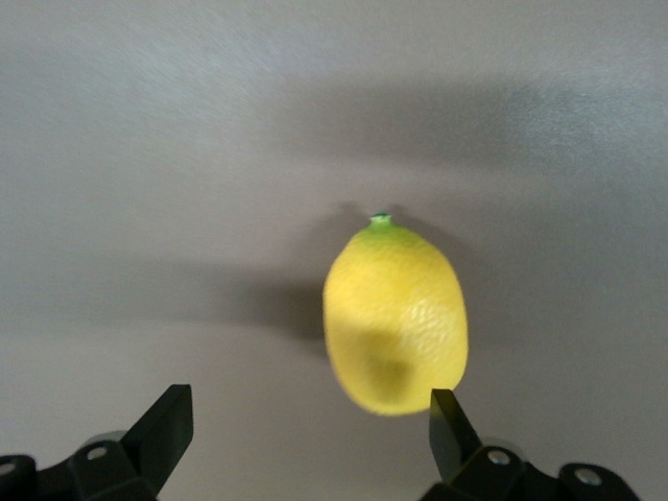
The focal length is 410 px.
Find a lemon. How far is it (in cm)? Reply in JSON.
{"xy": [392, 300], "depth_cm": 15.8}
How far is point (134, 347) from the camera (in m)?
0.23
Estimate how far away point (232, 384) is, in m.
0.23
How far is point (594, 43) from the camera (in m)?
0.17
